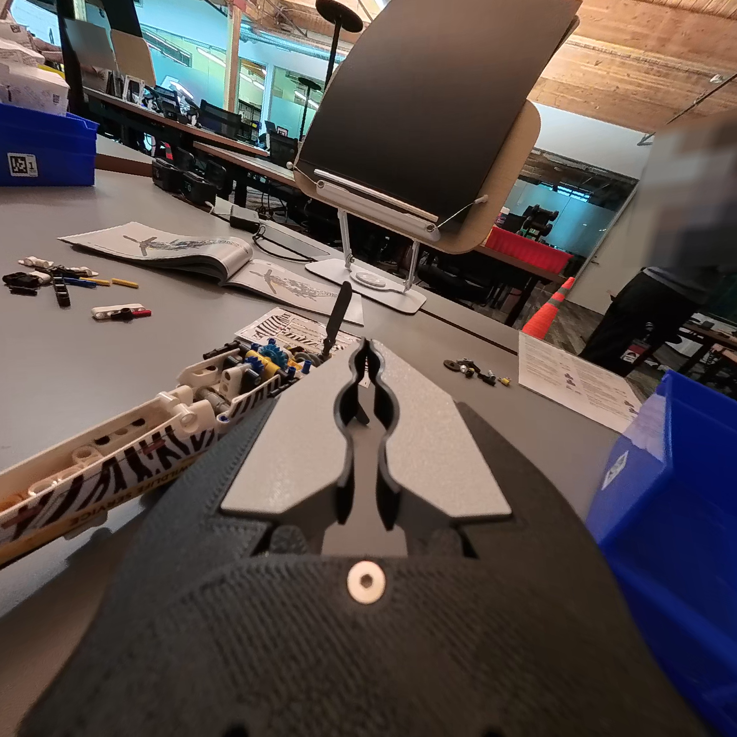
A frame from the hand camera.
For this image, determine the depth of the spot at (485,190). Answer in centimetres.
44.8 centimetres.

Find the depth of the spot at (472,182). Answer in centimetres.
44.3 centimetres.

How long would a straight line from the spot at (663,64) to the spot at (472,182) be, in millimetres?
6511 millimetres.

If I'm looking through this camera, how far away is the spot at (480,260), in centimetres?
172.3 centimetres.

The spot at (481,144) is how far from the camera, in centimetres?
44.2 centimetres.

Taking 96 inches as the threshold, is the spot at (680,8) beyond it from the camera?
Yes.

